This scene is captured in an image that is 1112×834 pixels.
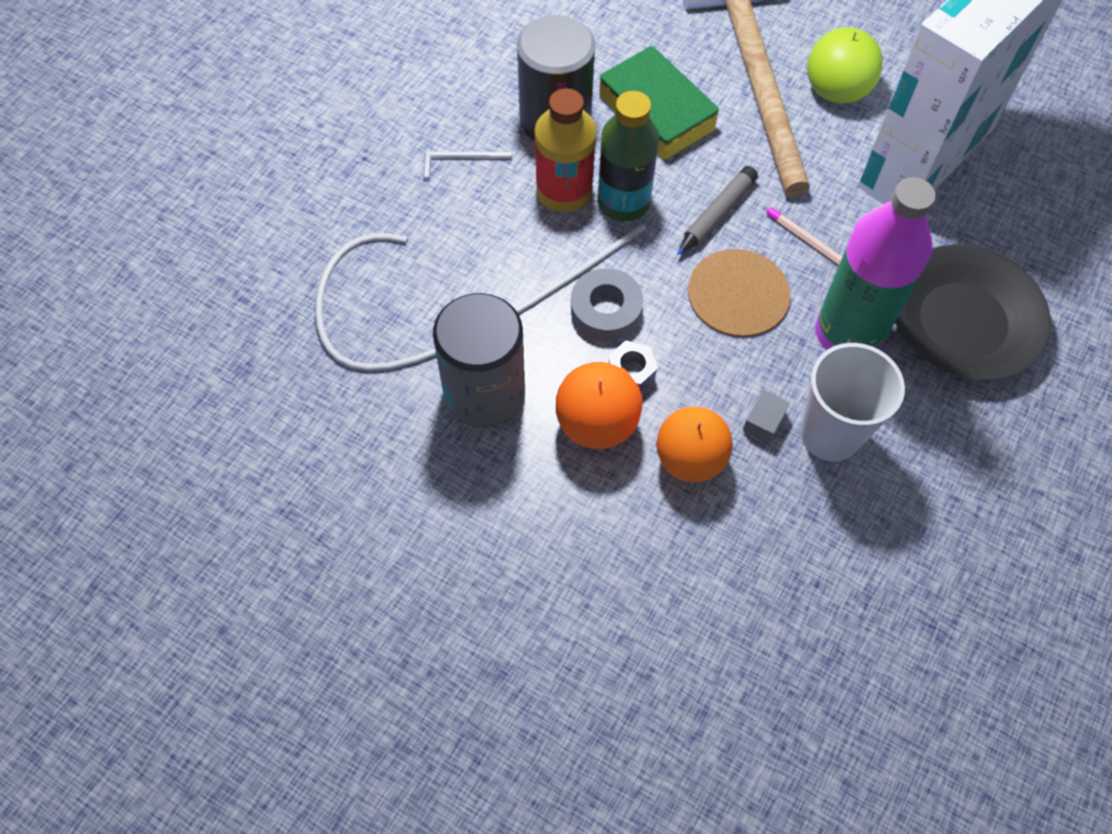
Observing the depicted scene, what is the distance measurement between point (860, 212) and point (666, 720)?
21.03 inches

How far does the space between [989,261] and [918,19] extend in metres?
0.329

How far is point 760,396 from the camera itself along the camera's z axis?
96.5cm

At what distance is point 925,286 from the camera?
103.2 cm

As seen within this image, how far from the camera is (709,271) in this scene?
1042 millimetres

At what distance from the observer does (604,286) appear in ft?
3.352

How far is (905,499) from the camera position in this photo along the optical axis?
944 millimetres

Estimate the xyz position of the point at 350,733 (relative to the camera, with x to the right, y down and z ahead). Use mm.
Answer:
(-159, 245, 853)

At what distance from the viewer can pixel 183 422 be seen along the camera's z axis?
0.972 meters

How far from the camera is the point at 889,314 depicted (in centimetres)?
93.7

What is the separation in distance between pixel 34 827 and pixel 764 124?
0.900 m

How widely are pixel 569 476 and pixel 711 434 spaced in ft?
0.427

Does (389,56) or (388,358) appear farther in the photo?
(389,56)

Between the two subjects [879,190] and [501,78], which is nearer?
[879,190]

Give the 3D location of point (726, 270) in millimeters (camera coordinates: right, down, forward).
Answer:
(162, -139, 1043)

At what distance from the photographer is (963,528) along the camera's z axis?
932 millimetres

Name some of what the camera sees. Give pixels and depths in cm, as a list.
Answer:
- hex key (461, 156): 110.1 cm
- box (954, 88): 92.6 cm

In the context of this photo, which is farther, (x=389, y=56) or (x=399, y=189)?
(x=389, y=56)
